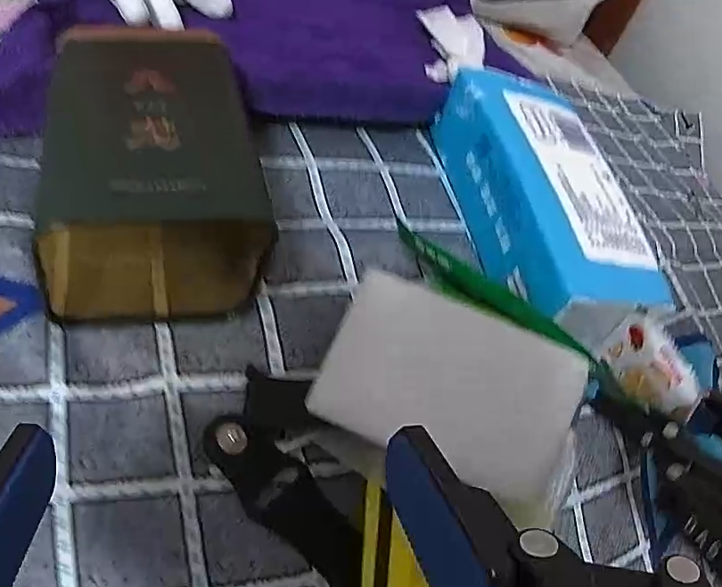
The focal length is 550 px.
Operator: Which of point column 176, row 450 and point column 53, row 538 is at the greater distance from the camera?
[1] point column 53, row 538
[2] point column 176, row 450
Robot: 2
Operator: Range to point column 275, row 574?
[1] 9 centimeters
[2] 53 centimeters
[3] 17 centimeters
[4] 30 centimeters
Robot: 3
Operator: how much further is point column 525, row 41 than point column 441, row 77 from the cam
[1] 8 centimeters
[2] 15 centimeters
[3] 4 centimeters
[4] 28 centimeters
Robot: 2
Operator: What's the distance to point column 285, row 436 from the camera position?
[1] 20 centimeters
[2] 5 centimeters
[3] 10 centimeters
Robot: 1
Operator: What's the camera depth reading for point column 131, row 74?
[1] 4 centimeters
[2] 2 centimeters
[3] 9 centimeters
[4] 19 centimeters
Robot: 4
